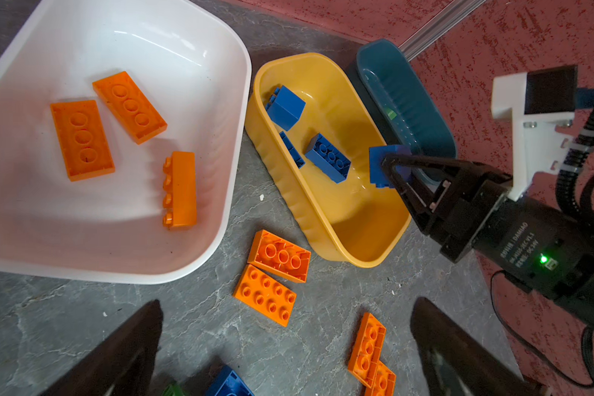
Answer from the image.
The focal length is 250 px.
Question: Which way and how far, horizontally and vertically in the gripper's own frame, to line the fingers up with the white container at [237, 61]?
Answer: Go 51 mm left and 60 mm up.

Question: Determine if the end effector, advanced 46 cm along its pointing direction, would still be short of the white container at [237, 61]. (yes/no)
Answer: no

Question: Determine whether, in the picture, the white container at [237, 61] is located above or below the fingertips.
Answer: The white container at [237, 61] appears above the fingertips in the picture.

